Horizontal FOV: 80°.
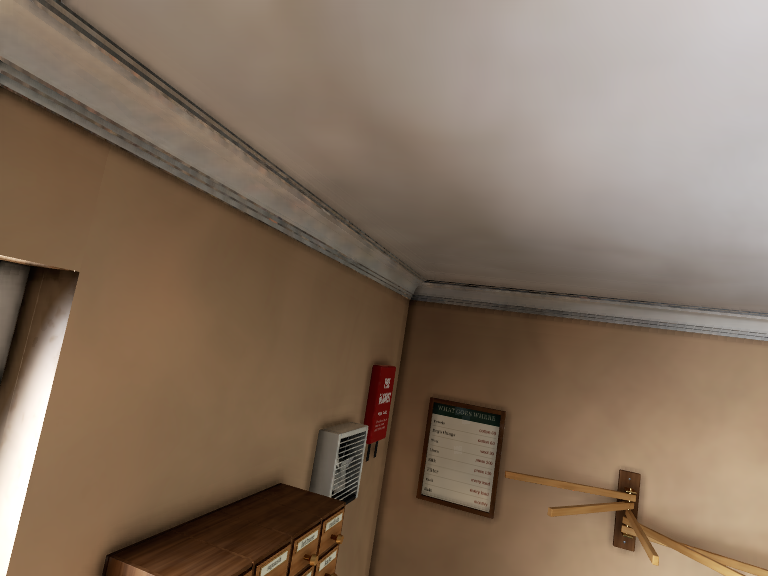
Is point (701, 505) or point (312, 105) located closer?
point (312, 105)

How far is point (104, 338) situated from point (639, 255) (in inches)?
44.59

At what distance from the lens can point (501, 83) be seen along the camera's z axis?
1.693 ft

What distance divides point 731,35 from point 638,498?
1713mm

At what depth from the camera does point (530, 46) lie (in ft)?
1.475

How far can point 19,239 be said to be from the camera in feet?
1.843

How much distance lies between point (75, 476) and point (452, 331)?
1533 millimetres

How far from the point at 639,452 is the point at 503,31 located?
5.676 ft

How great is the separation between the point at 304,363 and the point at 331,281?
0.834 feet

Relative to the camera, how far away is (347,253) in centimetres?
138.0

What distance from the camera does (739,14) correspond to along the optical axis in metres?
0.374

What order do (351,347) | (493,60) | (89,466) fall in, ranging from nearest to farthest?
(493,60) < (89,466) < (351,347)

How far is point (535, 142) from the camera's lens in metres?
0.638

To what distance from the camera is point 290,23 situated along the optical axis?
47.1 cm

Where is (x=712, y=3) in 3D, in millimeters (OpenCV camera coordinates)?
(265, -229, 368)

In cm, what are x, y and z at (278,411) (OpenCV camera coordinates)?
(-26.6, 31.1, 115.1)

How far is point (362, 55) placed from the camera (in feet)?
1.656

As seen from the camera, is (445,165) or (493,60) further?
(445,165)

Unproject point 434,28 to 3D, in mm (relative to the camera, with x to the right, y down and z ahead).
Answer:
(49, -253, 446)

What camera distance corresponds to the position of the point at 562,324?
1.854 metres

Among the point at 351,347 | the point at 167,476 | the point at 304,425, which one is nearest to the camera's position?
the point at 167,476

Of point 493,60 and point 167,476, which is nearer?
point 493,60

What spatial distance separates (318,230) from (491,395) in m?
1.111
